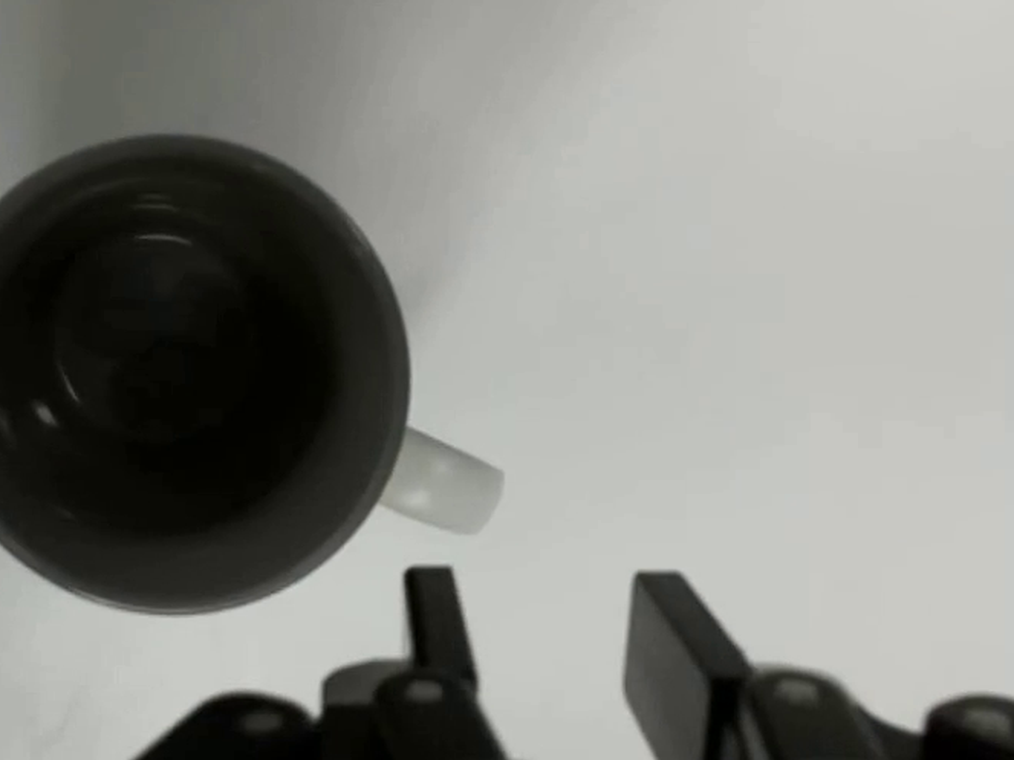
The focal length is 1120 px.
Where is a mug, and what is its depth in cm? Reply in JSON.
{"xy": [170, 366], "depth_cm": 30.6}
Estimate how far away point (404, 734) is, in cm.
11.9
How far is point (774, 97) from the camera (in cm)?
33.7
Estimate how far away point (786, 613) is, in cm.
38.0
